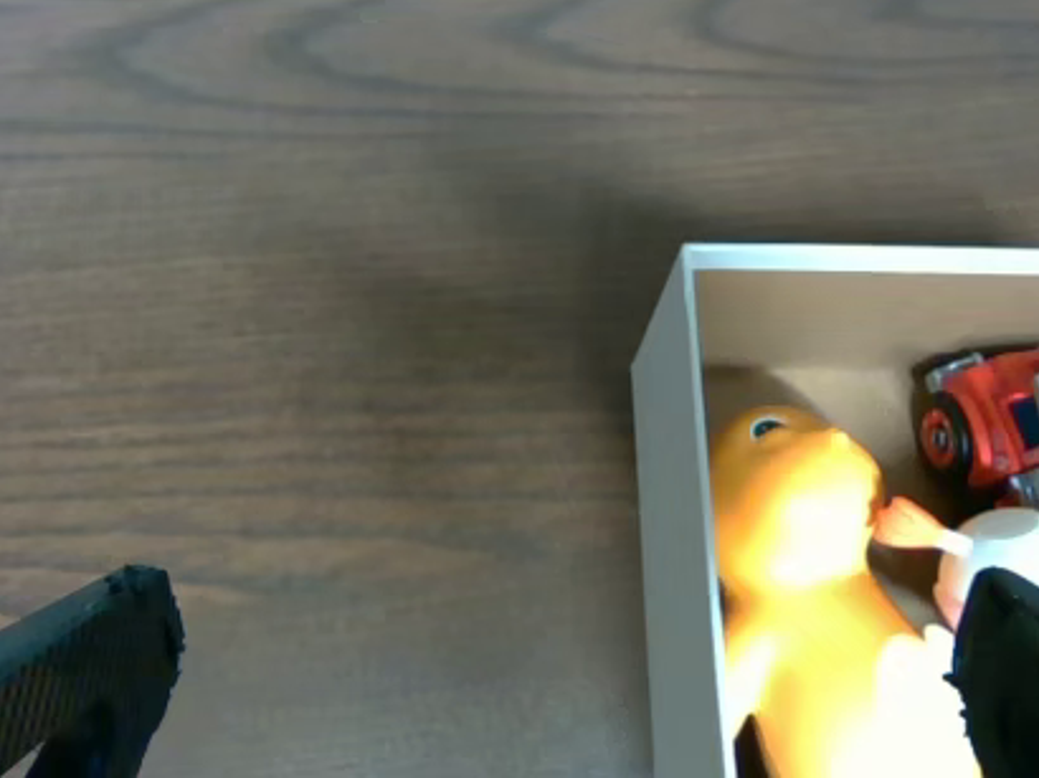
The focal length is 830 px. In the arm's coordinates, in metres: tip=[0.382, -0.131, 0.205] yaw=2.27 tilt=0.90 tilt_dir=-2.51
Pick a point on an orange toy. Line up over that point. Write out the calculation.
Orange toy: pixel (837, 672)
Spot straight below the gripper: (498, 675)
Gap right in the image ≈ 0.091 m
Gap up in the image ≈ -0.001 m
Image right, in the arm's axes = (cos(yaw), sin(yaw)) = (cos(2.27), sin(2.27)) = (-0.644, 0.765)
Image up, in the arm's axes = (-sin(yaw), cos(yaw)) = (-0.765, -0.644)
Move = gap right × image right + gap up × image up = 0.091 × (-0.644, 0.765) + (-0.001) × (-0.765, -0.644) = (-0.058, 0.070) m
New position = tip + move = (0.382, -0.131) + (-0.058, 0.070) = (0.324, -0.061) m
Length of the move = √((-0.058)² + 0.070²) = 0.091 m
Lined up to begin with (within 0.02 m)? 0.091 ≥ 0.02, so no
